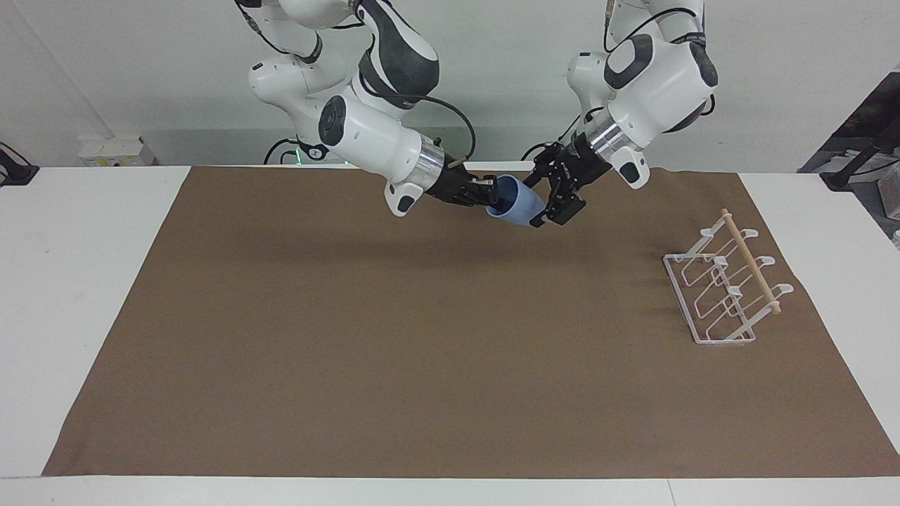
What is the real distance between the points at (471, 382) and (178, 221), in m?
0.848
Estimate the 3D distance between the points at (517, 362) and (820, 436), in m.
0.598
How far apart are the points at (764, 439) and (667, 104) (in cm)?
68.5
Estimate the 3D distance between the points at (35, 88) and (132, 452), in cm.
166.8
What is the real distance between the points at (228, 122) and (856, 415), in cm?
218.6
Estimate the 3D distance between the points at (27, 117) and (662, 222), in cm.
241.1
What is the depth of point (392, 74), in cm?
59.8
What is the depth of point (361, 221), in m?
1.128
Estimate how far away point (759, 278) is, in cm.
84.2
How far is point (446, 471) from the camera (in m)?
0.786
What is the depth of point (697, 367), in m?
0.909
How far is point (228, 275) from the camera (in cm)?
102.1
